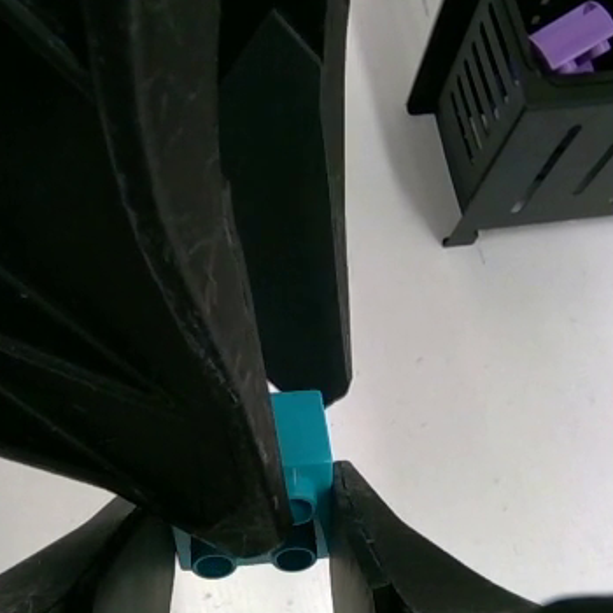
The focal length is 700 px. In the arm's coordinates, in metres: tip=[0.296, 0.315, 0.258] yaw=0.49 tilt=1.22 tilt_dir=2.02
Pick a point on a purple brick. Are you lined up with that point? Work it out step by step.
Purple brick: at (571, 37)
Going straight down, the gripper lands at: (254, 477)
Error right in the picture ~ 0.148 m
Error up in the picture ~ 0.219 m
Picture right, in the arm's axes = (cos(yaw), sin(yaw)) = (cos(0.49), sin(0.49)) = (0.882, 0.471)
Picture up, in the arm's axes = (-sin(yaw), cos(yaw)) = (-0.471, 0.882)
Move = error right * picture right + error up * picture up = 0.148 * (0.882, 0.471) + 0.219 * (-0.471, 0.882) = (0.027, 0.263) m
Goal = tip + move = (0.296, 0.315) + (0.027, 0.263) = (0.323, 0.578) m
Length of the move = sqrt(0.027**2 + 0.263**2) = 0.264 m
Lined up (within 0.02 m)? 0.264 >= 0.02, so no
